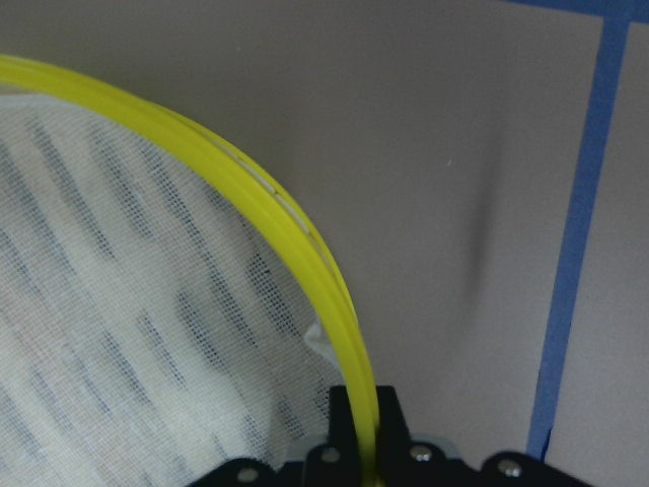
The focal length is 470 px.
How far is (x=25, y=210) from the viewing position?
0.151 m

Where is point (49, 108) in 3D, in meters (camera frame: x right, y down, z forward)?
(-0.086, -0.040, 0.142)

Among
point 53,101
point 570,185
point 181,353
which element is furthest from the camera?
point 570,185

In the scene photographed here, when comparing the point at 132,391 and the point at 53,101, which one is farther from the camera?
the point at 132,391

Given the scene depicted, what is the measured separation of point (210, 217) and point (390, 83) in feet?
0.272

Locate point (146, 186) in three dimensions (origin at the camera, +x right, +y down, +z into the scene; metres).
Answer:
(-0.059, -0.017, 0.151)

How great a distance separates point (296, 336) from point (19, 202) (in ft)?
0.326

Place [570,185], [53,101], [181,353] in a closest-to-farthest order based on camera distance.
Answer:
1. [53,101]
2. [181,353]
3. [570,185]

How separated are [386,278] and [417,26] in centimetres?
9.5

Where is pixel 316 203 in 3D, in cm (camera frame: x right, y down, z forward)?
(-0.5, -1.4, 18.0)

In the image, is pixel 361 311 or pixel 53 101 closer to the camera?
pixel 53 101

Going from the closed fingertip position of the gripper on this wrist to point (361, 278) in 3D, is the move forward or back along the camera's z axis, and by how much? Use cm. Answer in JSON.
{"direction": "forward", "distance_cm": 2.5}

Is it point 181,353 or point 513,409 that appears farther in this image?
point 513,409

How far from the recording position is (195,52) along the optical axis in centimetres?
17.0

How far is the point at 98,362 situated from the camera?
161 millimetres

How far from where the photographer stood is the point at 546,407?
196 mm

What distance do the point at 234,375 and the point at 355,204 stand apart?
77mm

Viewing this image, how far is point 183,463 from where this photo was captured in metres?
0.165

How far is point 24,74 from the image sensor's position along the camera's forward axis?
115 mm

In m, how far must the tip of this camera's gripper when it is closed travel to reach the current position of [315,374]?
0.022

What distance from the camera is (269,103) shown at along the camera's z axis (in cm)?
17.4

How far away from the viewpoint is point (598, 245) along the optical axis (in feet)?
0.613

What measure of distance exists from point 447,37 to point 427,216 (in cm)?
6.7

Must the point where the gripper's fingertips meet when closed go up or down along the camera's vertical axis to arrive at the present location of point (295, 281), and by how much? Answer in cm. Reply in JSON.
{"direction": "up", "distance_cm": 4.6}

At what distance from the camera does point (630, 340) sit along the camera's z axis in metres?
0.193

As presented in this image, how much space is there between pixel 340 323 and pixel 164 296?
0.069m

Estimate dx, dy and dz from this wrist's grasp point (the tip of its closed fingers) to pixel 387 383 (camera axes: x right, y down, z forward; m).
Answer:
(0.013, -0.002, 0.032)
